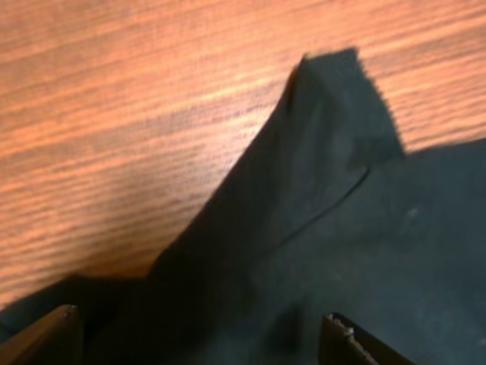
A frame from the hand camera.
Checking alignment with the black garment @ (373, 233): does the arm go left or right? right
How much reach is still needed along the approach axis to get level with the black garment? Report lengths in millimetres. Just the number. 56
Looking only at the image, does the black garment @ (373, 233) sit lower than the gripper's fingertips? no
